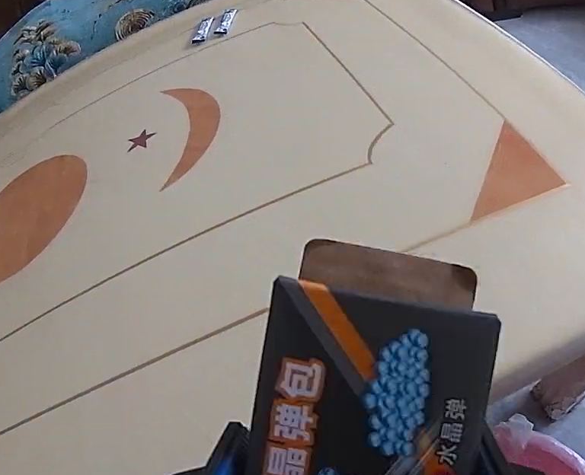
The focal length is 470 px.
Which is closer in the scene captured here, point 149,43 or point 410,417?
point 410,417

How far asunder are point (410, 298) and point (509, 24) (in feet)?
5.218

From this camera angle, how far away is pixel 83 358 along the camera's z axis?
0.356 meters

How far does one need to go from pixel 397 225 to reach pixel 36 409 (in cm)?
33.7

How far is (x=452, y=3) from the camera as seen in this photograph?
1.894 ft

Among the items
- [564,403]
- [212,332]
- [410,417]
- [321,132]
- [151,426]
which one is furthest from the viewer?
[564,403]

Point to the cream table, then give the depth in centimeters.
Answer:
[282,147], 44.6 centimeters

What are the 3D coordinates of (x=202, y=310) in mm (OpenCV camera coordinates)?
(-69, 54, 352)

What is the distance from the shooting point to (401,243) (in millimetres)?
345

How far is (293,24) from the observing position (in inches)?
24.20

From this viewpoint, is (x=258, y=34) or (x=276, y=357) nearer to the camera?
(x=276, y=357)

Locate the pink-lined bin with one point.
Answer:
(550, 474)

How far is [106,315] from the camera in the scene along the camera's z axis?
37.6cm

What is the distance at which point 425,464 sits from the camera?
8.6cm

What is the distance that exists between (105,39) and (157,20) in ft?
0.457

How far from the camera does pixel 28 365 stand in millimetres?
369

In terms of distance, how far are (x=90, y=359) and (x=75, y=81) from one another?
0.548 metres

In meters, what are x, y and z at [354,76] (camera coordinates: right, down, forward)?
(0.063, -0.180, 0.496)

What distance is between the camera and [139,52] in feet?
2.276
